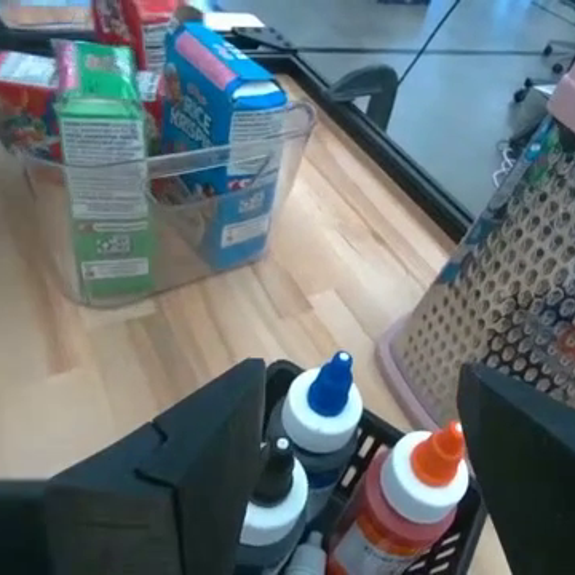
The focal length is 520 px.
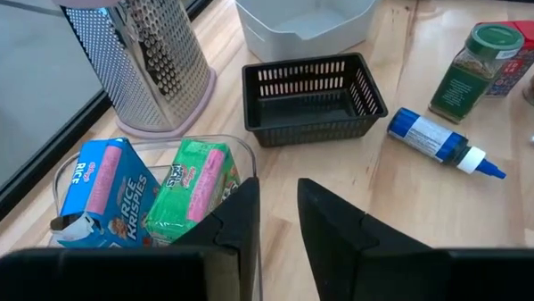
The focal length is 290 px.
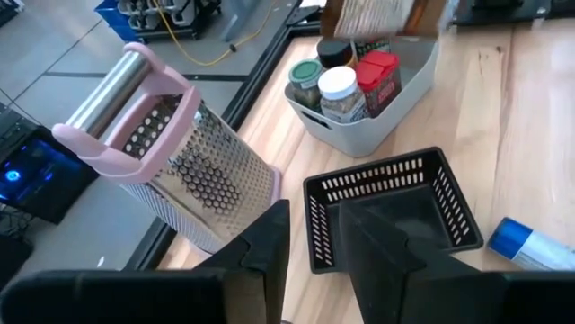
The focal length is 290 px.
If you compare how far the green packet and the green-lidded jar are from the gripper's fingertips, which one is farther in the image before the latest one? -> The green-lidded jar
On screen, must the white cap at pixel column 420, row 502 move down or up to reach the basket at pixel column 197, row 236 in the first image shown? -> Up
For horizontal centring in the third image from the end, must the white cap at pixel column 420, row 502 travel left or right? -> Left
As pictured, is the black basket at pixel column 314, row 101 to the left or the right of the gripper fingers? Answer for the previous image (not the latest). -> Right
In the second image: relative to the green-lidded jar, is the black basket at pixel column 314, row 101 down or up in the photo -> Down
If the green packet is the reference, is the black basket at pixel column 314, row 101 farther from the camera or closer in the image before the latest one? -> Farther
